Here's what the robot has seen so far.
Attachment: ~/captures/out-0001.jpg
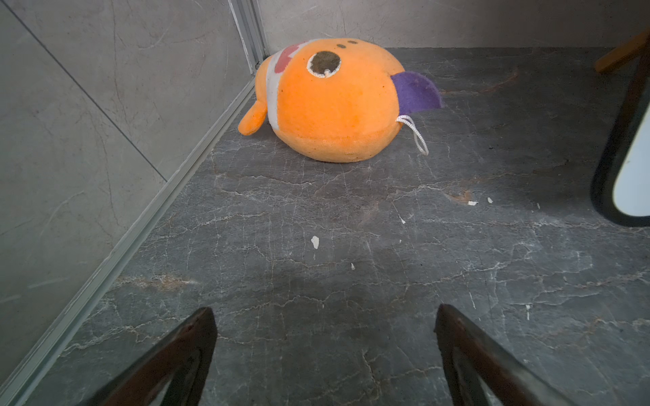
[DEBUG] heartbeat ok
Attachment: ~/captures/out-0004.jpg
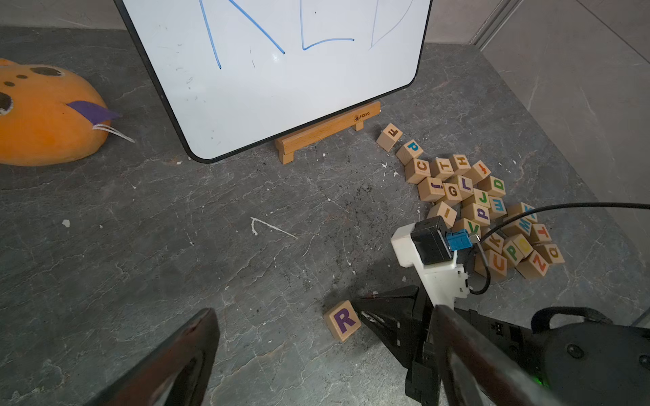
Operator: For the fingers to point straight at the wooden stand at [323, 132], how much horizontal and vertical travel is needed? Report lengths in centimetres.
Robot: left 0.1, up 1.2
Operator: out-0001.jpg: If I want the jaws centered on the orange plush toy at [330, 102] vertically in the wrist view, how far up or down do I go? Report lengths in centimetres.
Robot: up 7.1
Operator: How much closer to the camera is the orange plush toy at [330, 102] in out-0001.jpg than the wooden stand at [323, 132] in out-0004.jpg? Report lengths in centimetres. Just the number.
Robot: 18.6
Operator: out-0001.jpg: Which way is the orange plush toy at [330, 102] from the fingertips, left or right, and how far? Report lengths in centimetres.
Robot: right 0.4
